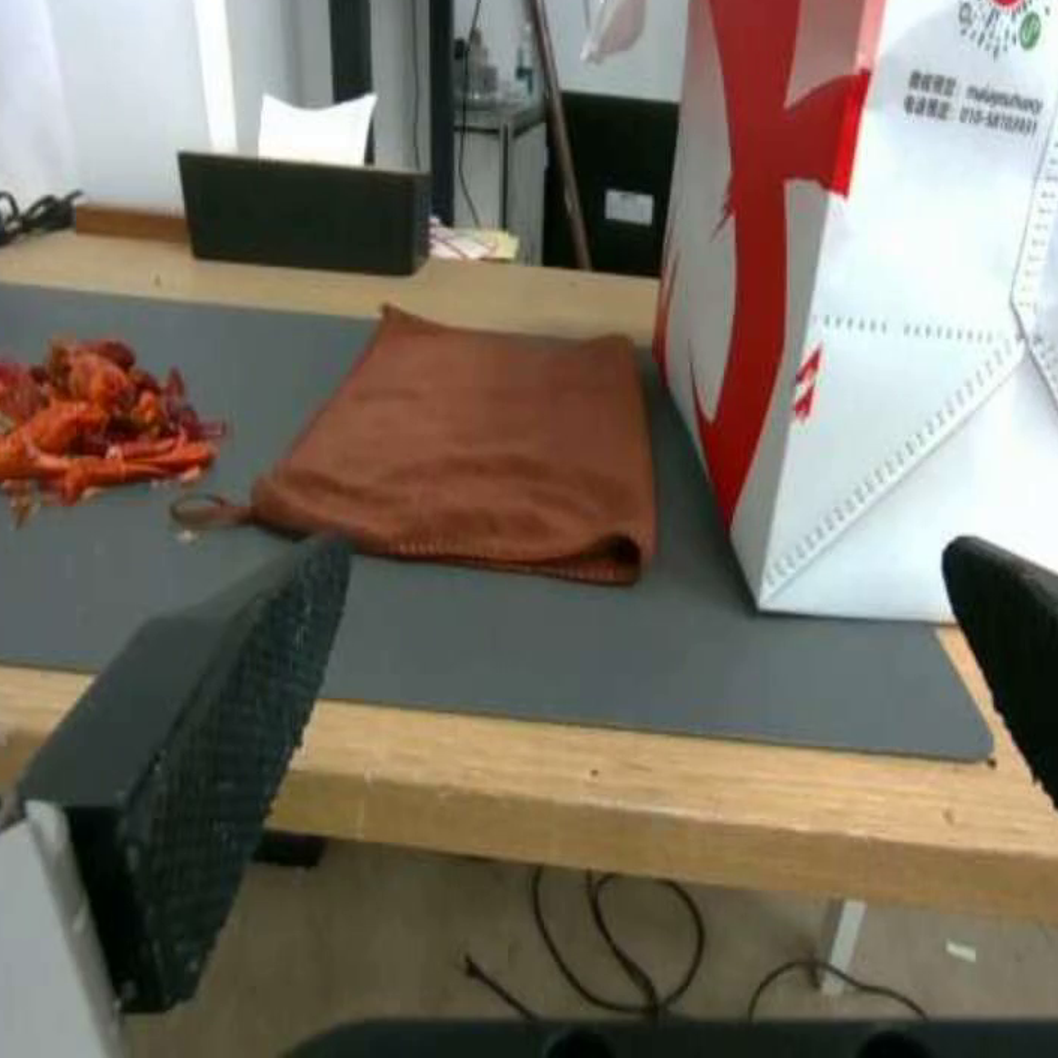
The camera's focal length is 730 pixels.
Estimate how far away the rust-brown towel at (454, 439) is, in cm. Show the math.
Actual span ≈ 20.4 cm
Edge pixels: (311, 421), (650, 465)
Span in the image = √((650 - 311)² + (465 - 421)²) = 342 px
Distance from the camera = focal length × actual span / span in the image = 730 × 20.4 / 342 = 43.5 cm
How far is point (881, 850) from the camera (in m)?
0.234
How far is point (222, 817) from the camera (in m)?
0.083
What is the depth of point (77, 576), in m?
0.304
